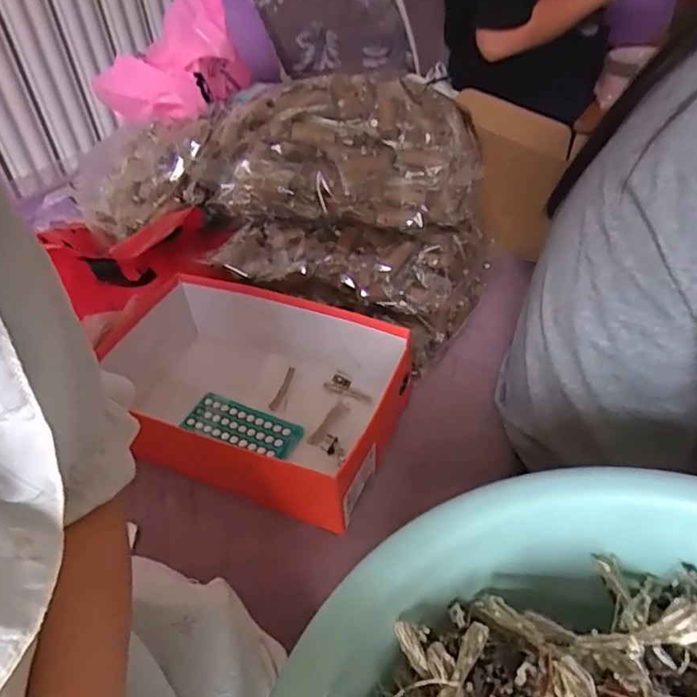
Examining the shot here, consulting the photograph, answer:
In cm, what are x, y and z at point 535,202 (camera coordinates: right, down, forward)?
(41.0, -32.1, 127.5)

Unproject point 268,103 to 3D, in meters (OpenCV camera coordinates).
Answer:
(-0.095, -0.291, 0.692)

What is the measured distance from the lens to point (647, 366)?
484 mm

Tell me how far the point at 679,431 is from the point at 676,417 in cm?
1.5

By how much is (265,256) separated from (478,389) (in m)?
0.30

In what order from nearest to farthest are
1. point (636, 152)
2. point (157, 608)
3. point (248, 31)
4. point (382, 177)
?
1. point (157, 608)
2. point (636, 152)
3. point (382, 177)
4. point (248, 31)

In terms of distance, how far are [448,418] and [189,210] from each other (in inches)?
16.40

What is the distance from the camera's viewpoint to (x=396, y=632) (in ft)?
1.01

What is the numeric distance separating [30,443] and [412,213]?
52.1cm

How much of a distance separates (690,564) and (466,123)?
553mm

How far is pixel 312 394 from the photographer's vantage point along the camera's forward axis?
663 mm

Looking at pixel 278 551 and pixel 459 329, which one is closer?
pixel 278 551

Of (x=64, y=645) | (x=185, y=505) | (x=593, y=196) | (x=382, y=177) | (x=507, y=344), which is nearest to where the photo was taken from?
(x=64, y=645)

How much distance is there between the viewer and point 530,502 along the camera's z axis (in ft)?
1.08

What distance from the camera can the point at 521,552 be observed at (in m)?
0.34

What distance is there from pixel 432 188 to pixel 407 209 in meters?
0.04

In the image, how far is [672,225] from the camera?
41.9 centimetres

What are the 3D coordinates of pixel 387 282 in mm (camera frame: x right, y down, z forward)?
(45, -74, 658)

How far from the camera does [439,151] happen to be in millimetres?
661

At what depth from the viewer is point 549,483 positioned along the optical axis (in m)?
0.34

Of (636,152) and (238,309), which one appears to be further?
(238,309)

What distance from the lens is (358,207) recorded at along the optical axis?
2.170 ft

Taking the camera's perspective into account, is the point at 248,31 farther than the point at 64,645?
Yes
